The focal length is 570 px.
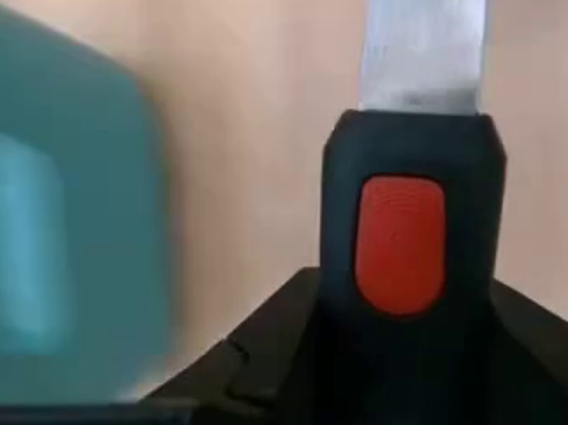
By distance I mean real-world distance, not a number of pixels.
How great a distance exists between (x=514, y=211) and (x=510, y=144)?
0.082 ft

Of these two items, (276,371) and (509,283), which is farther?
(509,283)

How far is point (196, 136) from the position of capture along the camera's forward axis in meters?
0.254

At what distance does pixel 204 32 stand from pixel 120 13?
45 mm

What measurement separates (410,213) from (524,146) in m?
0.146

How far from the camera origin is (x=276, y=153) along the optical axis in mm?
241

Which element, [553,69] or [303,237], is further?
[303,237]

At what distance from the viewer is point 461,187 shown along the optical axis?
76 millimetres

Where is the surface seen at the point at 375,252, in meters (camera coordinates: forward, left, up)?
(0.079, -0.013, -0.005)

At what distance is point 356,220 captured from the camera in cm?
7.9

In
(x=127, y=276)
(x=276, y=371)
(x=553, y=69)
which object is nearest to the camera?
(x=276, y=371)

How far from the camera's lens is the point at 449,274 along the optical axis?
0.255 ft

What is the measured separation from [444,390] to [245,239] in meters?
0.173

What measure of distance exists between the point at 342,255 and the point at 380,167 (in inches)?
0.54

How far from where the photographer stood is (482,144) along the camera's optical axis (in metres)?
0.076

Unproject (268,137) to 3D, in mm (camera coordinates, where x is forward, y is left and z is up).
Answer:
(242, 6, 32)

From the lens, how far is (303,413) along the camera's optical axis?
0.258 ft

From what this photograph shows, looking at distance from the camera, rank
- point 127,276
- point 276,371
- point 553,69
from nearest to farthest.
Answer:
point 276,371 < point 553,69 < point 127,276

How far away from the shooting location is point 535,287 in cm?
20.4

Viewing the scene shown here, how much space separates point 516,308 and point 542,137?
14.0 centimetres

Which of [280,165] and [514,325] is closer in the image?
[514,325]

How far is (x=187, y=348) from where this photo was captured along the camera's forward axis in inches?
10.40

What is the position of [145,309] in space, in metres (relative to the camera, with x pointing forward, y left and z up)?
(0.245, 0.057, -0.040)
